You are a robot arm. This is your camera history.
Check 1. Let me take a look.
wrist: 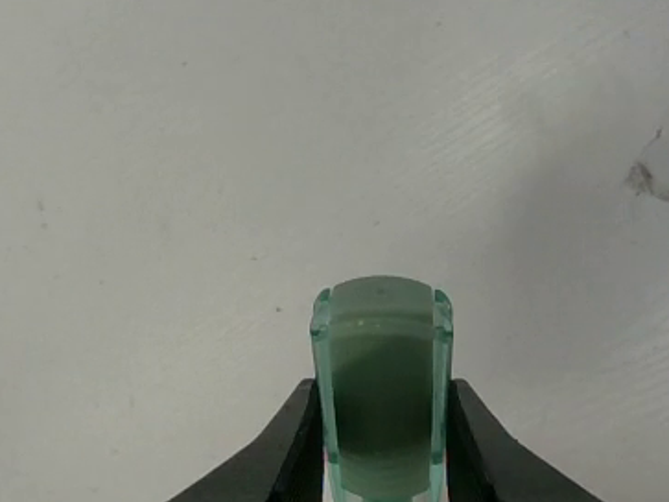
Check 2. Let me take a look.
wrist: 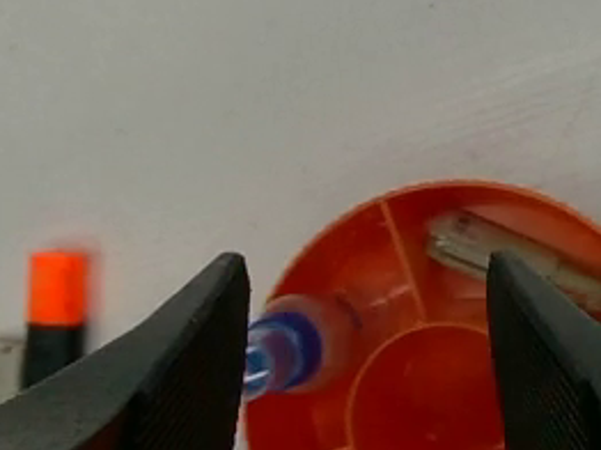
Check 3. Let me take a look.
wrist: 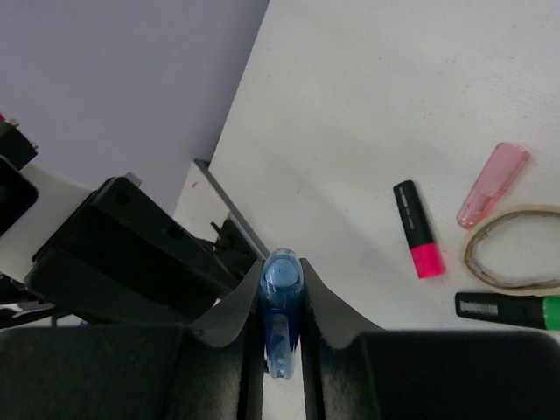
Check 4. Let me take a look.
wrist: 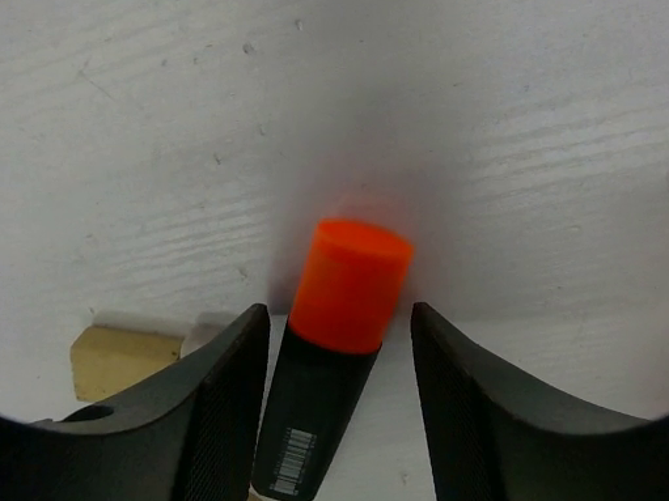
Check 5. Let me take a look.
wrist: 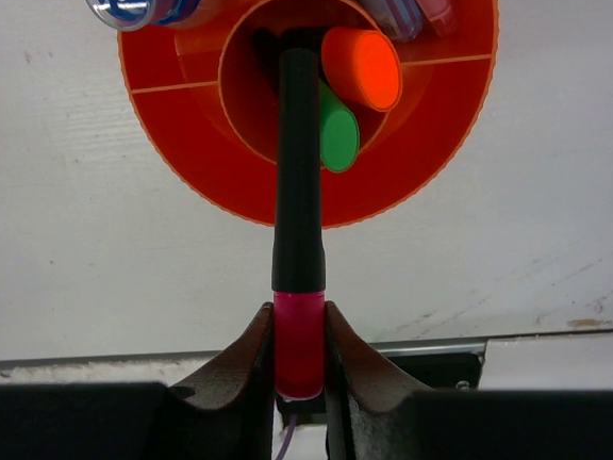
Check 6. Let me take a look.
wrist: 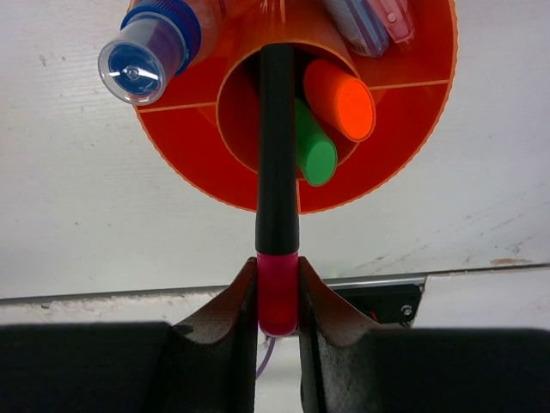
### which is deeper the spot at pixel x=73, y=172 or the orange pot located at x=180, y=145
Checking the spot at pixel x=73, y=172 against the orange pot located at x=180, y=145, the farther from the camera turns out to be the spot at pixel x=73, y=172.

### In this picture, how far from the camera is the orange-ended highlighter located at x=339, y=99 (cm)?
From where the picture was taken, the orange-ended highlighter located at x=339, y=99 is about 12.1 centimetres away.

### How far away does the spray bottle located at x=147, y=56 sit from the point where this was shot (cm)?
The spray bottle located at x=147, y=56 appears at a camera distance of 8.6 centimetres.

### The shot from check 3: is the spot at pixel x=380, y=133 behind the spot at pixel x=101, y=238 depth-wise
yes

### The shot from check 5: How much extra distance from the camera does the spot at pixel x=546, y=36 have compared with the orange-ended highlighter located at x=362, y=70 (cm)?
The distance from the camera to the spot at pixel x=546, y=36 exceeds that to the orange-ended highlighter located at x=362, y=70 by 11.6 centimetres.

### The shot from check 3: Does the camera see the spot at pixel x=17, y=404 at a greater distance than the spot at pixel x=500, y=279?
no

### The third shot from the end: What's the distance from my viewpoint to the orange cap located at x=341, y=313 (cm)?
Looking through the camera, the orange cap located at x=341, y=313 is about 13.4 centimetres away.

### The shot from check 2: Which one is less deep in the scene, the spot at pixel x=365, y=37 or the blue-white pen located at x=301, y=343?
Checking the spot at pixel x=365, y=37 against the blue-white pen located at x=301, y=343, the one with less depth is the blue-white pen located at x=301, y=343.

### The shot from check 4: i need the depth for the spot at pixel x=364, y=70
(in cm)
The image puts the spot at pixel x=364, y=70 at a depth of 12.2 centimetres.

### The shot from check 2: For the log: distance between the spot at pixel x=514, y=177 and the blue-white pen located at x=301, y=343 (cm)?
The spot at pixel x=514, y=177 and the blue-white pen located at x=301, y=343 sit about 15.5 centimetres from each other.

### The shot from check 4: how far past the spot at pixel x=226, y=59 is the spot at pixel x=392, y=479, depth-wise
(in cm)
The extra depth of the spot at pixel x=392, y=479 over the spot at pixel x=226, y=59 is 6.1 centimetres.

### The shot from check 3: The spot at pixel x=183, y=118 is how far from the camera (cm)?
Measured from the camera, the spot at pixel x=183, y=118 is 68.7 centimetres away.

